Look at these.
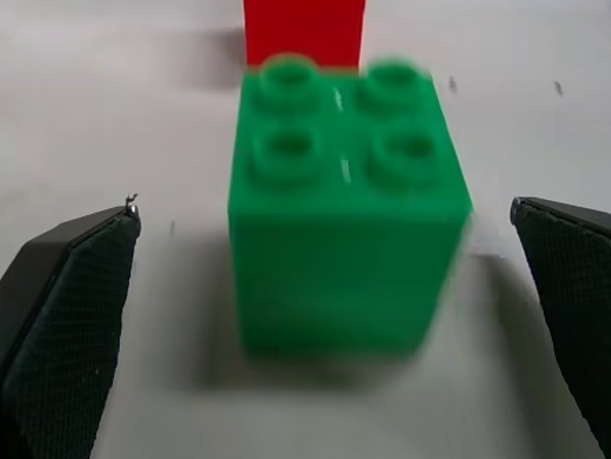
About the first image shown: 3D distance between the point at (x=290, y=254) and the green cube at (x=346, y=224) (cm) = 0.9
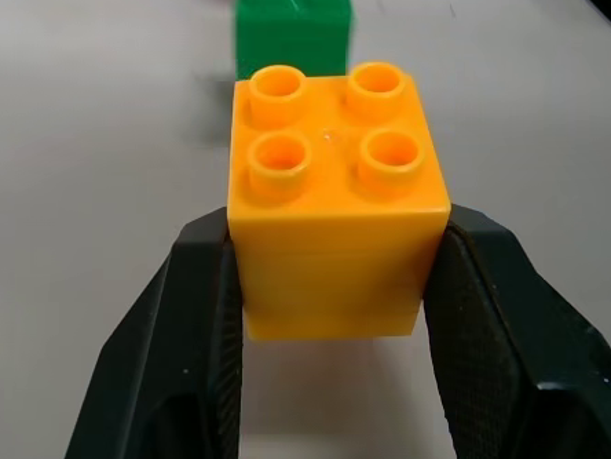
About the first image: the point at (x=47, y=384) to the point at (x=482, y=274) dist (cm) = 7.7
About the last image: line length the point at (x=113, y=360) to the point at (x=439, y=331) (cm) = 4.9
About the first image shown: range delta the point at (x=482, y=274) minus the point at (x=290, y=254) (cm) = 3.1
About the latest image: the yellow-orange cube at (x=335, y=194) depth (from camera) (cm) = 8.1
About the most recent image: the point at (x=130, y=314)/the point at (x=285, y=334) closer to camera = point at (x=130, y=314)
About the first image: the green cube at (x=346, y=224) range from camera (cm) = 7.1
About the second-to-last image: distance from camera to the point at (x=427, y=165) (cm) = 7.3
